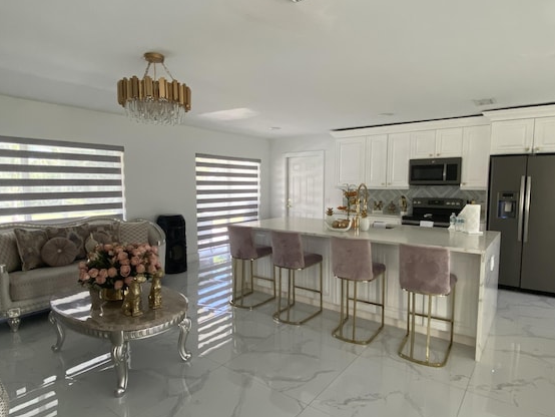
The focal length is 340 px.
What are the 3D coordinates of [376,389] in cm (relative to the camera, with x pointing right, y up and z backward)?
(70, -128, -238)

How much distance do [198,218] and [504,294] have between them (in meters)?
4.93

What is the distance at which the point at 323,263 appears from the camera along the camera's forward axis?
3853 millimetres

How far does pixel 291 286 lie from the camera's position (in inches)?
162

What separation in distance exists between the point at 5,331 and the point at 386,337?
3.74 metres

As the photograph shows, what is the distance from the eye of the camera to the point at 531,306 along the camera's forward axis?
4022mm

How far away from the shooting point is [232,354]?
9.44 feet

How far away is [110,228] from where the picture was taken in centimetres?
453

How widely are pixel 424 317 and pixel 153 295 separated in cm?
244

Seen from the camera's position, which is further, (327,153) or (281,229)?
(327,153)

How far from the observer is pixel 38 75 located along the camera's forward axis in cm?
334

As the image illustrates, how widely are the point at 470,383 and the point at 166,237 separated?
4.38 metres

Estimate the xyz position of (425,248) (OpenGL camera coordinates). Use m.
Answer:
(1.17, -0.31, -2.68)

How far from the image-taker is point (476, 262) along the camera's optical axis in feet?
9.58

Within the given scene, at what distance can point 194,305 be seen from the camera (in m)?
4.09

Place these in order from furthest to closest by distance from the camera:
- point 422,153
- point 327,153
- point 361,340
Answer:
point 327,153 > point 422,153 > point 361,340

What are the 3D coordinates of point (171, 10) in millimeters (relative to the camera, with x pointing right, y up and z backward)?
(-646, 1209, -2114)

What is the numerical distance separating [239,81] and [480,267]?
2784 millimetres

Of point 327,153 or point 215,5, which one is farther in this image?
point 327,153

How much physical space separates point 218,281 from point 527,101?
15.3 feet

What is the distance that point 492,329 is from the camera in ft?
11.0

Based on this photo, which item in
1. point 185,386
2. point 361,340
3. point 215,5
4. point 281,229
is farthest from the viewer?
point 281,229

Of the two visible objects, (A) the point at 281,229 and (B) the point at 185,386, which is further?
(A) the point at 281,229
